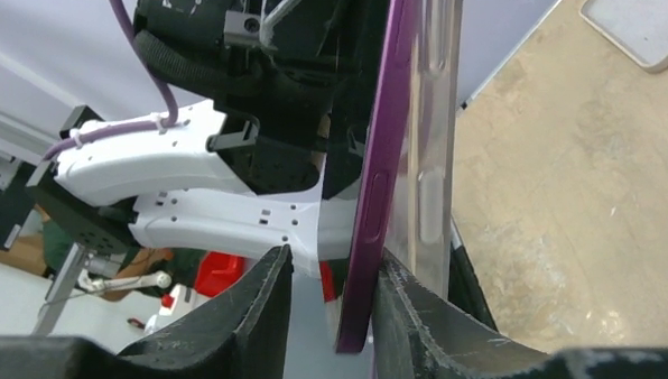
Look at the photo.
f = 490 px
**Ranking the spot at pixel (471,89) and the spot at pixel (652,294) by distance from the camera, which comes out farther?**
The spot at pixel (471,89).

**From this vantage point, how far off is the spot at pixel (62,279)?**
107.9 cm.

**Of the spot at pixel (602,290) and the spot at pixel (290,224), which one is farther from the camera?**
The spot at pixel (290,224).

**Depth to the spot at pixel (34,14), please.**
72.8 cm.

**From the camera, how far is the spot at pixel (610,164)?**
41.9 cm.

